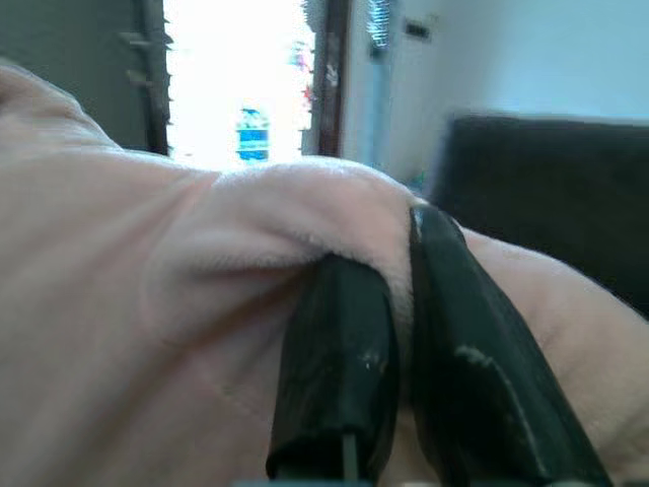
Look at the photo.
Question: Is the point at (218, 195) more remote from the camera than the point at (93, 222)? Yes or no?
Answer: No

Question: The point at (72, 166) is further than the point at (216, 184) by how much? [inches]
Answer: That's about 1.4 in.

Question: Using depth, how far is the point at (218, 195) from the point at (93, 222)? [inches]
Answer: My estimate is 2.0 in.

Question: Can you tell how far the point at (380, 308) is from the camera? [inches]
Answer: It's about 2.5 in away.

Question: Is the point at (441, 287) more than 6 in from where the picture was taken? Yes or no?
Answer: No

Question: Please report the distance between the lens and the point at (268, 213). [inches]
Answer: About 3.2 in.

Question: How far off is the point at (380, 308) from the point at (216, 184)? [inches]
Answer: Estimated: 2.4 in.

